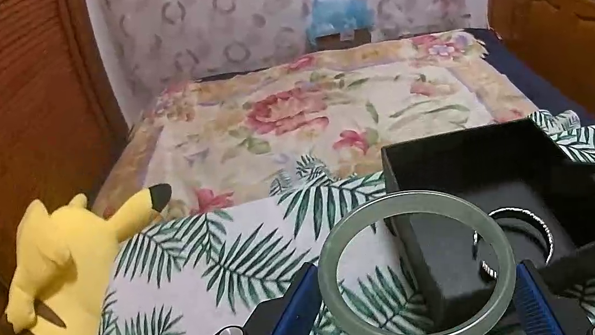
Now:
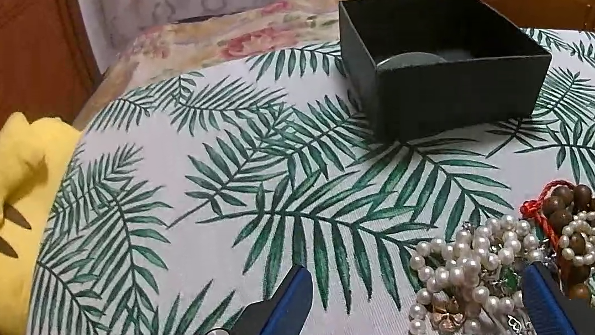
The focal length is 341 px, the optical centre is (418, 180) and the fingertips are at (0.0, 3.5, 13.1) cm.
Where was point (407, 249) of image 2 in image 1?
out of view
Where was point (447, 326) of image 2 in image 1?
out of view
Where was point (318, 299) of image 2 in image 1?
out of view
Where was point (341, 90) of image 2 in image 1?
[393, 259]
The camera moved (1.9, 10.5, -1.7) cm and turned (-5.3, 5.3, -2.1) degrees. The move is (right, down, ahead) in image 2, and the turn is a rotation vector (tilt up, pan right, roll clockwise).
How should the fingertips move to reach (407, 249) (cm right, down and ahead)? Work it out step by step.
In image 1: out of view, so can't triangulate
Depth by eye ≈ 17.4 cm
Right of the camera = (x − centre x) × depth / focal length = (407 − 418) × 17.4 / 341 = -0.6 cm
Down from the camera = (y − centre y) × depth / focal length = (249 − 180) × 17.4 / 341 = 3.5 cm
Offset = (right, down, depth) − fingertips = (-0.6, 3.5, 17.4) − (0.0, 3.5, 13.1) = (-0.6, 0.0, 4.3) cm
Between the fingers? no
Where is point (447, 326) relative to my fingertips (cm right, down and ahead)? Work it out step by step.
In image 1: out of view, so can't triangulate
Depth by eye ≈ 14.5 cm
Right of the camera ≈ 1.3 cm
Down from the camera ≈ 6.7 cm
Offset = (right, down, depth) − fingertips = (1.3, 6.7, 14.5) − (0.0, 3.5, 13.1) = (1.3, 3.2, 1.4) cm
Between the fingers? no
